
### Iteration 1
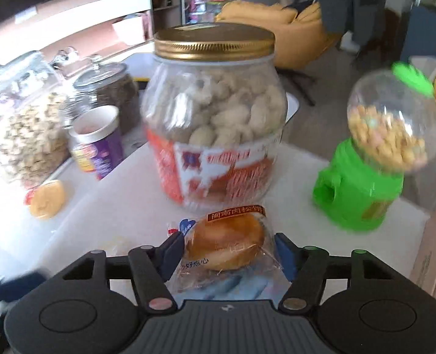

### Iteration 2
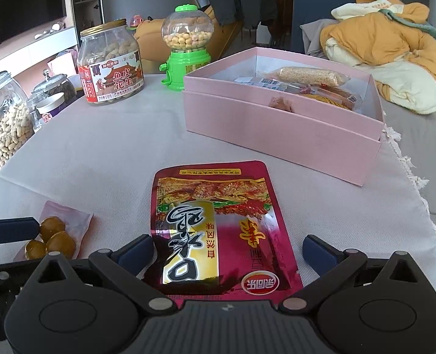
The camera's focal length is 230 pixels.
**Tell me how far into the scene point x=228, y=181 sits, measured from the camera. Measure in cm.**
Estimated at 17.9 centimeters.

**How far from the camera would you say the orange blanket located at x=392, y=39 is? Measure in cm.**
Maybe 54.0 centimeters.

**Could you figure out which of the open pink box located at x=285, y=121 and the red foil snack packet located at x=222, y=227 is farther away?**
Looks like the open pink box.

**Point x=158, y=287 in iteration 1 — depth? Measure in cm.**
6.3 centimeters from the camera.

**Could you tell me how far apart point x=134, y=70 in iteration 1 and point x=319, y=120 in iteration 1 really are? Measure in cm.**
Roughly 108.3 centimeters.

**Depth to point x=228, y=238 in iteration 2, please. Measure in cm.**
Estimated at 13.5 centimeters.

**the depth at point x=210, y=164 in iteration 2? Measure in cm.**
Looks like 20.3 centimeters.

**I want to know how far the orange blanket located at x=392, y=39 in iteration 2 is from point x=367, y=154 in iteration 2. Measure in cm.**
I get 82.2 centimeters.

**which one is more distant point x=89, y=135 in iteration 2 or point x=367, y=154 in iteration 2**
I think point x=89, y=135 in iteration 2.

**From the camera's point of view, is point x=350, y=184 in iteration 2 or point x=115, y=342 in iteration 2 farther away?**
Point x=350, y=184 in iteration 2 is further away.

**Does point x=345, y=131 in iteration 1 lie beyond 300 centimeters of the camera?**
No.

